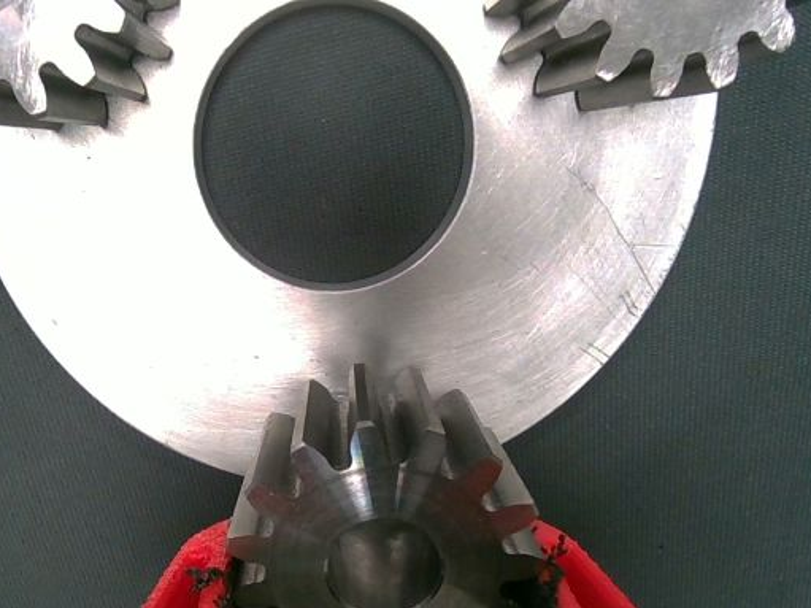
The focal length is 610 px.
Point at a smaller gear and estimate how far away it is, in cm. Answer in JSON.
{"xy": [383, 543], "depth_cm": 8.1}
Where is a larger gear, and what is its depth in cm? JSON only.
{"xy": [13, 62], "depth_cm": 7.9}
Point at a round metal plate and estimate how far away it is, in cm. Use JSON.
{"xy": [192, 342], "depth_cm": 12.1}
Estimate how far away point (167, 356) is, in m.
0.122
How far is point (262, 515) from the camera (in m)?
0.077
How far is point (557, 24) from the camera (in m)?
0.078
